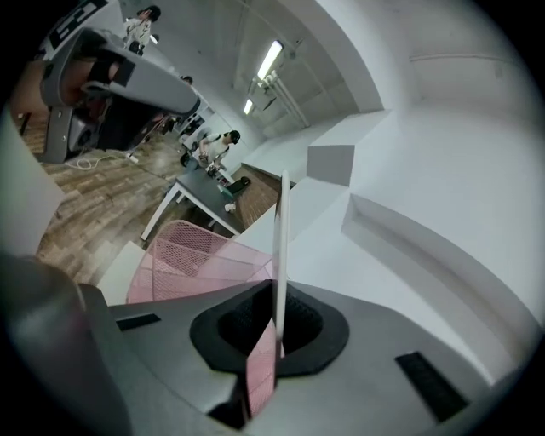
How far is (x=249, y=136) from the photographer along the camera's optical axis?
5213 mm

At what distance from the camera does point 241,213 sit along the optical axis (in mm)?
1741

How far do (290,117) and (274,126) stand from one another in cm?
133.0

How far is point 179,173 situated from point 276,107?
10.588ft

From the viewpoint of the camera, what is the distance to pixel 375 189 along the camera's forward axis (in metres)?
0.490

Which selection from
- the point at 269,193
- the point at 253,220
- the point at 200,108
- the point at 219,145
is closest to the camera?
the point at 253,220

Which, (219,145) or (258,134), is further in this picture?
(258,134)

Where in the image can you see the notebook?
(282,238)

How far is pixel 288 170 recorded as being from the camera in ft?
4.454

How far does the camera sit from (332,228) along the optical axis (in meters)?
0.630

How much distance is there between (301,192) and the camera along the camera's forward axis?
810mm

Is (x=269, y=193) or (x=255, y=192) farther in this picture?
(x=255, y=192)

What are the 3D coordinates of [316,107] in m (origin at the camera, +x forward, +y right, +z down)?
(2.016, 0.831, -2.159)

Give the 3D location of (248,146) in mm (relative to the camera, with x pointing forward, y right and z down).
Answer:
(5399, -1188, -3264)

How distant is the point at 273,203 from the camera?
53.94 inches

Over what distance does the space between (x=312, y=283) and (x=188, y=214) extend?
226.4 centimetres

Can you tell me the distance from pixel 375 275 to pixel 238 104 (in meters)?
6.832

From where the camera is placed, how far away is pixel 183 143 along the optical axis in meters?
4.668
